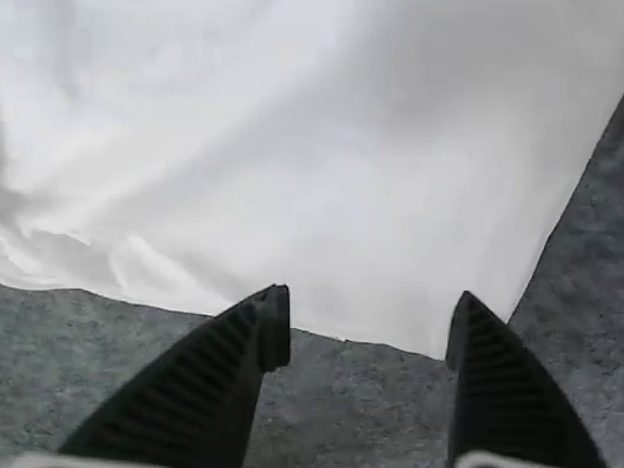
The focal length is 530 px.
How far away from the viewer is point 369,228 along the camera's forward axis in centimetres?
18.3

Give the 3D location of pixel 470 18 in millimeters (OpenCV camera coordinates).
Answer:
(43, -59, 143)

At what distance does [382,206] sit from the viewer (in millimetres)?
178

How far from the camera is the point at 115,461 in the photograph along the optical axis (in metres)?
0.080

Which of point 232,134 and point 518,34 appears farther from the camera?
point 232,134

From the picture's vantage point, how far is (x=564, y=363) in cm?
21.2

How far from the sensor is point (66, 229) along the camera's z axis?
19.3 cm

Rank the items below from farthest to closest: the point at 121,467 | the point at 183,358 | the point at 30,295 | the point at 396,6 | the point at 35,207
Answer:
the point at 30,295 → the point at 35,207 → the point at 396,6 → the point at 183,358 → the point at 121,467

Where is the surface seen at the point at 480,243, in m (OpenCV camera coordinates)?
(0.059, 0.003, 0.183)

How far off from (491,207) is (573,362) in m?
0.083

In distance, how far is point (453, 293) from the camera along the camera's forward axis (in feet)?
0.643

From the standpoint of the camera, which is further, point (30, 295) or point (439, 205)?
point (30, 295)

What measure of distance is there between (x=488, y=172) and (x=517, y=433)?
4.00 inches

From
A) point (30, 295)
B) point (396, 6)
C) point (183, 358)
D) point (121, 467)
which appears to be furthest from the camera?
point (30, 295)

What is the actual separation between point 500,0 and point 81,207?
14.9 centimetres

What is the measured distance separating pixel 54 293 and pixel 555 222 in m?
0.186

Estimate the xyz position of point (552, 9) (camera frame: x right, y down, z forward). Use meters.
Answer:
(0.065, -0.061, 0.140)

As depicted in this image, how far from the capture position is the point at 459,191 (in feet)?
0.566

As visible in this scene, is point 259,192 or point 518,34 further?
point 259,192

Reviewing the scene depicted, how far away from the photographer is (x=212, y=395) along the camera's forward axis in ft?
0.311

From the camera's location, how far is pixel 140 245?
19.4 cm

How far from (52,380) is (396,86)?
19.5 centimetres

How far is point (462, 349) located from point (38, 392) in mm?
211
